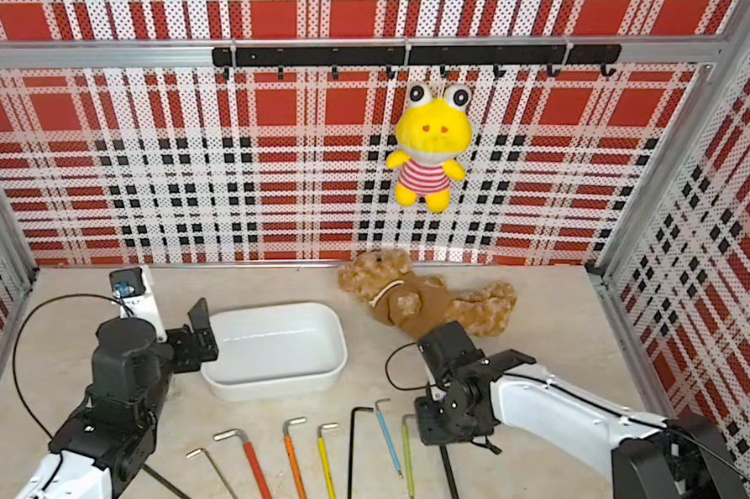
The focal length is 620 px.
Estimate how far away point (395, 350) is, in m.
0.840
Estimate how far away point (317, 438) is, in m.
0.995
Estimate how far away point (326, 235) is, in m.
1.256
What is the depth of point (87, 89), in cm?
98.1
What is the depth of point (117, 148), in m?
1.074
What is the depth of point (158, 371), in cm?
64.2
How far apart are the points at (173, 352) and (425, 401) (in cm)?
36.6
